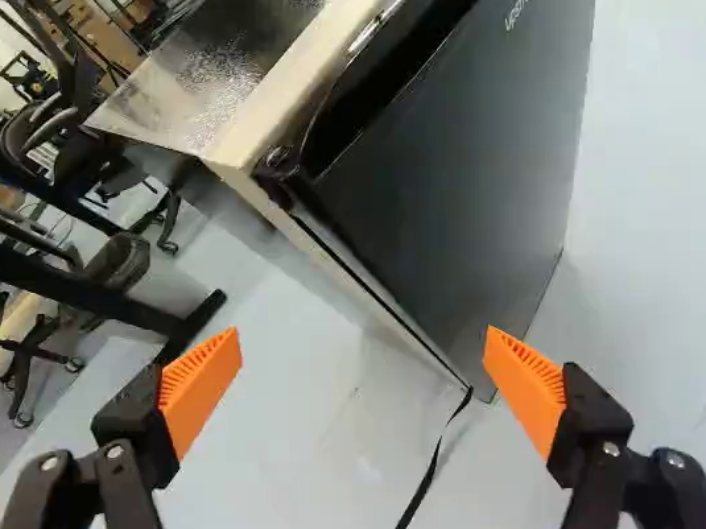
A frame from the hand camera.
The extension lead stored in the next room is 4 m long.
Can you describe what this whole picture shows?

A gripper with two orange ribbed fingers is held open in front of a dark, boxy appliance that looks like a mini fridge, standing on a pale surface. A thin black strap or cord trails from near its lower corner. Office chairs, dark frame legs and some clutter are visible in the background at the left.

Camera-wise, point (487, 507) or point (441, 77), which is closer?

Point (441, 77)

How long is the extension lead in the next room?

4 m

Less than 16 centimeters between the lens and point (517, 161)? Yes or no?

No

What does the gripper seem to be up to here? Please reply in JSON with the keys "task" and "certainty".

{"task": "approaching a small dark appliance, perhaps to open its door or take hold of the black strap", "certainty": "low"}

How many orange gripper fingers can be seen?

Two

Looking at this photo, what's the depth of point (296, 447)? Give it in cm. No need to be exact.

About 90 centimeters

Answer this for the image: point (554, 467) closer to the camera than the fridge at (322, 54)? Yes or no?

Yes

